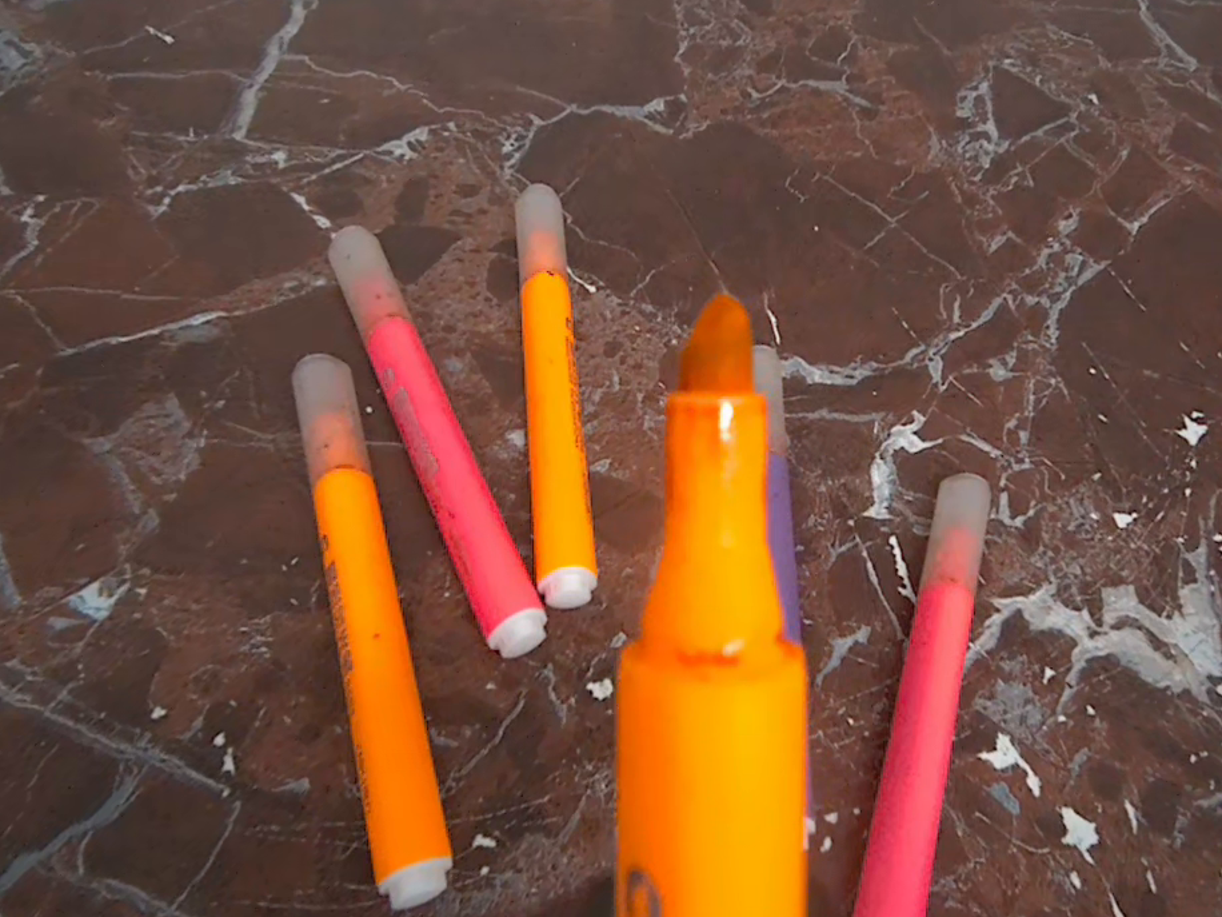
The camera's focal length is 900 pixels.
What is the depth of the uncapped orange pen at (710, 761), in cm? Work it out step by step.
Physical size ~ 1.5 cm
Edges: (617, 761), (808, 762)
Size in the image = sqrt((808 - 617)**2 + (762 - 761)**2) = 191 px
Distance = focal length * physical size / size in the image = 900 * 1.5 / 191 = 7.1 cm
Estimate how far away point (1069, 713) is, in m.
0.246
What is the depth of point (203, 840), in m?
0.195
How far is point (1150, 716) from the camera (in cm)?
25.1
